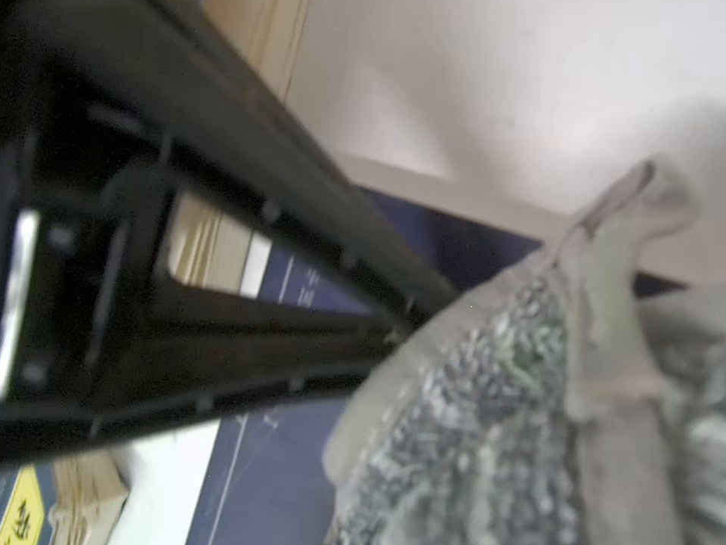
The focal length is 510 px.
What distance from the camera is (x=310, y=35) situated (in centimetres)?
16.9

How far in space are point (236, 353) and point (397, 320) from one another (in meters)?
0.03

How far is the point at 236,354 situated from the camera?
0.10 meters

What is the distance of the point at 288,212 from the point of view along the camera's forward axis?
76 millimetres

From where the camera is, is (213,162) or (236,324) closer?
(213,162)

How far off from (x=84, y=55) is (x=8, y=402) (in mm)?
45

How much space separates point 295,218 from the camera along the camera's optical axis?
0.252ft

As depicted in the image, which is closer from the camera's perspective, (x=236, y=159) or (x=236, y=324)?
(x=236, y=159)

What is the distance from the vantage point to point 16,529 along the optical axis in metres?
0.20

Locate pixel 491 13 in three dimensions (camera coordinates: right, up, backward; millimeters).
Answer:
(32, 60, -121)

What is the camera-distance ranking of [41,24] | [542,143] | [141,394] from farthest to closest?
[542,143], [141,394], [41,24]

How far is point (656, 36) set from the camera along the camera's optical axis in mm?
93

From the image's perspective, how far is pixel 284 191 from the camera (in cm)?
7.4

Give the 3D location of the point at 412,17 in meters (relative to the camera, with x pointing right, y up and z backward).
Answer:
(0.015, 0.067, -0.140)

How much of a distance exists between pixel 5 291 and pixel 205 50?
39mm

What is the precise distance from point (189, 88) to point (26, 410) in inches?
1.88

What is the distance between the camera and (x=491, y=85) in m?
0.12
